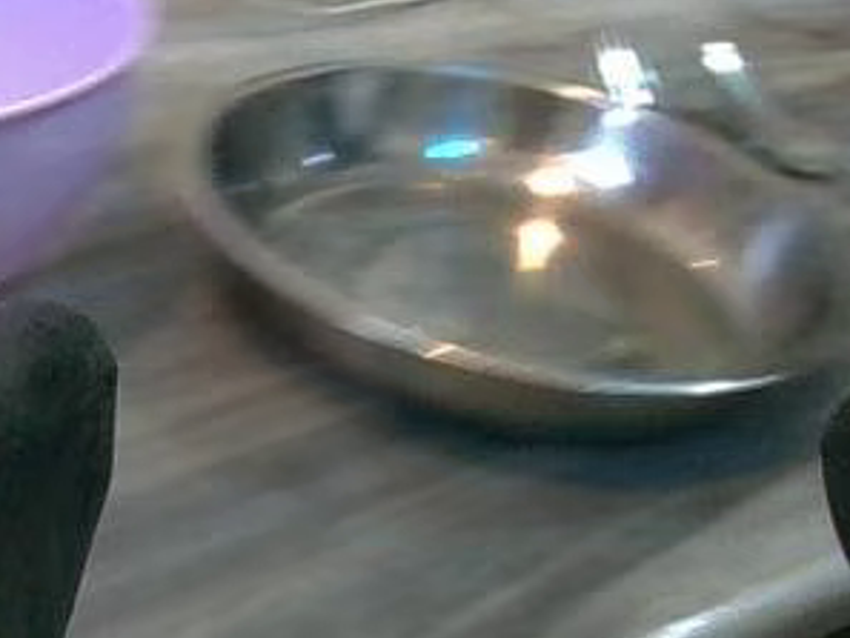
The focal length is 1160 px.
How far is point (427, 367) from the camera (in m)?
0.224
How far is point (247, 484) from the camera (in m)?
0.223
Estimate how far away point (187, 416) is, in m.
0.237
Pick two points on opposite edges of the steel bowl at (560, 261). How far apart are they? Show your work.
Real size ~ 15.2 cm
Edges: (186, 197), (832, 308)
Apparent size = sqrt((832 - 186)**2 + (308 - 197)**2) = 655 px
